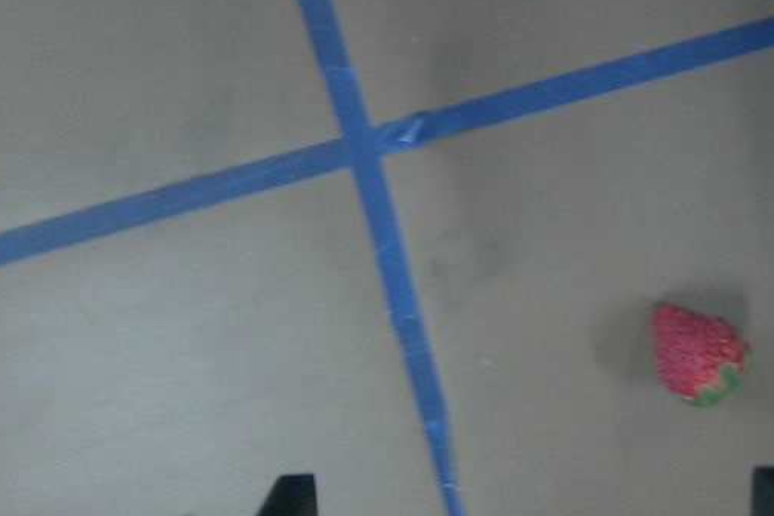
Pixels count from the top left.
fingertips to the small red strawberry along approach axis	7.6 cm.
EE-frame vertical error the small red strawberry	Up by 0.8 cm.
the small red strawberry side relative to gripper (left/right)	Right.
